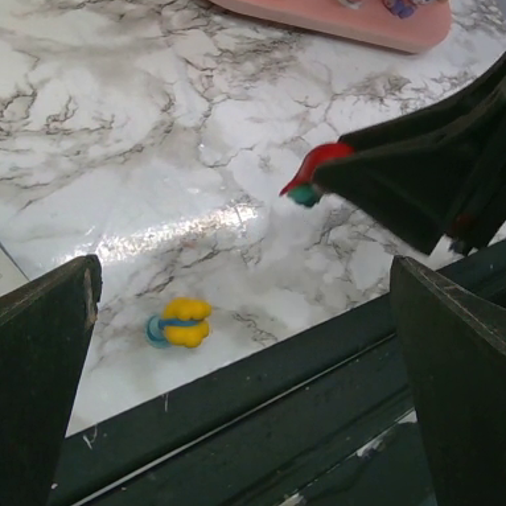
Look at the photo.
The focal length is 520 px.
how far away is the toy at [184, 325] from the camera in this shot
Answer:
31.3 centimeters
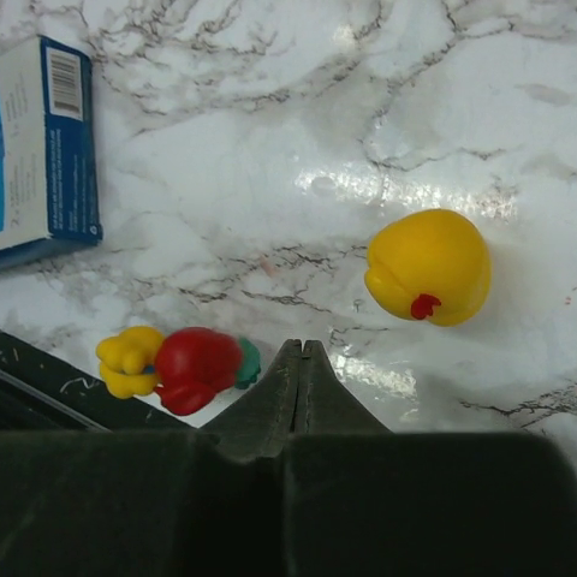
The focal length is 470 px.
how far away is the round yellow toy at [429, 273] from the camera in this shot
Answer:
14.0 centimeters
